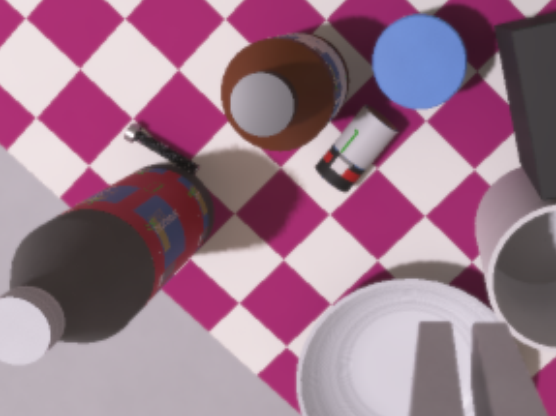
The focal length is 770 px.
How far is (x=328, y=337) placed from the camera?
50.3 cm

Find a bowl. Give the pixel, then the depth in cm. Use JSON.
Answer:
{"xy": [376, 372], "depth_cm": 51.7}

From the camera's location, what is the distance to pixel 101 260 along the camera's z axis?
1.227 feet

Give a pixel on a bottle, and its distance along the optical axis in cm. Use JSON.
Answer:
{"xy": [283, 89], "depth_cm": 36.1}

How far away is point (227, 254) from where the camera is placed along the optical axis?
51.9 cm

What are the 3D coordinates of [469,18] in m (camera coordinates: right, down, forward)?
(0.115, -0.115, 0.451)

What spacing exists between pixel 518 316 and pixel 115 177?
0.886 feet

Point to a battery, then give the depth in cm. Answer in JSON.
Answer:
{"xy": [355, 149], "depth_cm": 45.9}

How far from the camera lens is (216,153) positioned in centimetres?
50.3

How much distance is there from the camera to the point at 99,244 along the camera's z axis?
378mm

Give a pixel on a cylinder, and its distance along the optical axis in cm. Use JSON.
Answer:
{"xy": [419, 60], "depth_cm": 41.7}

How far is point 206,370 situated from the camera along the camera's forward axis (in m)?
1.23

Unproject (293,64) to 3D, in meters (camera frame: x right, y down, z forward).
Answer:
(0.008, -0.071, 0.381)

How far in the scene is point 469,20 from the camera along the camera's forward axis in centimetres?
45.1

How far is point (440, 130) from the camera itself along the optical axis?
1.547 feet
